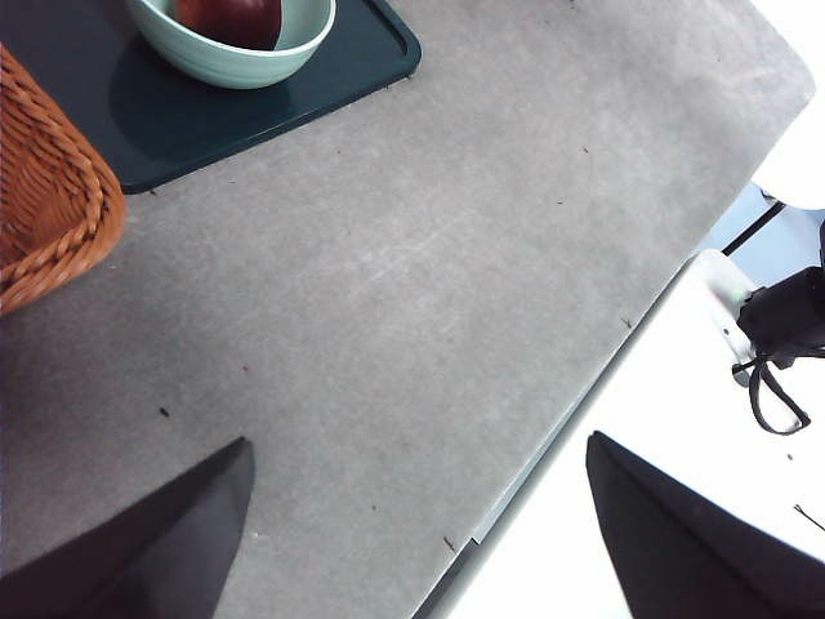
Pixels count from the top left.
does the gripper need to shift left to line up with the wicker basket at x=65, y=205 Yes
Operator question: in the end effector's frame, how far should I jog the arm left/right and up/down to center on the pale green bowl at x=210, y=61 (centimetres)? Left: 11.5 centimetres; up: 8.6 centimetres
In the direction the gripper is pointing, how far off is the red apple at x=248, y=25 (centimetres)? 26.6 centimetres
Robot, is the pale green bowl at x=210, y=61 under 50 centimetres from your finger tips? Yes
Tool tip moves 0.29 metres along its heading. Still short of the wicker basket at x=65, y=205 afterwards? No
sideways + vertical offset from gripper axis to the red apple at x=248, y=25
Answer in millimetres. Left: 100 millimetres; up: 106 millimetres
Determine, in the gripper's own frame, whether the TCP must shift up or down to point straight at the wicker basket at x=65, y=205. Up
